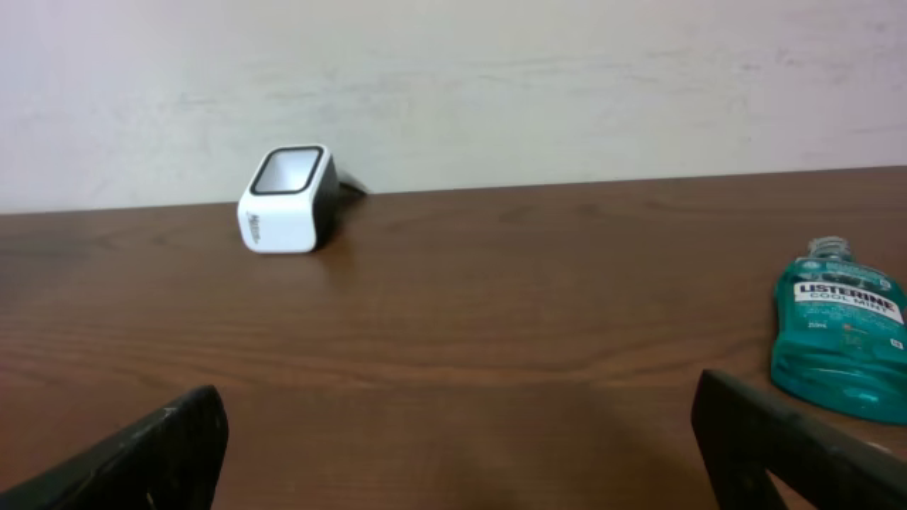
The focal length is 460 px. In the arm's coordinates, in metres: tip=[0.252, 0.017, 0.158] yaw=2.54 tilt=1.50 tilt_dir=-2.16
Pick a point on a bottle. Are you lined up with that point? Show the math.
Bottle: at (839, 354)
Spot straight below the gripper: below the image
Offset right in the image ≈ 0.223 m
Offset up in the image ≈ 0.150 m
Image right, in the arm's axes = (cos(yaw), sin(yaw)) = (cos(2.54), sin(2.54)) = (-0.824, 0.566)
Image up, in the arm's axes = (-sin(yaw), cos(yaw)) = (-0.566, -0.824)
Move = offset right × image right + offset up × image up = 0.223 × (-0.824, 0.566) + 0.150 × (-0.566, -0.824) = (-0.269, 0.003) m
New position = tip + move = (0.252, 0.017) + (-0.269, 0.003) = (-0.017, 0.020) m
Length of the move = √((-0.269)² + 0.003²) = 0.269 m
Lined up (within 0.02 m)? 0.269 ≥ 0.02, so no
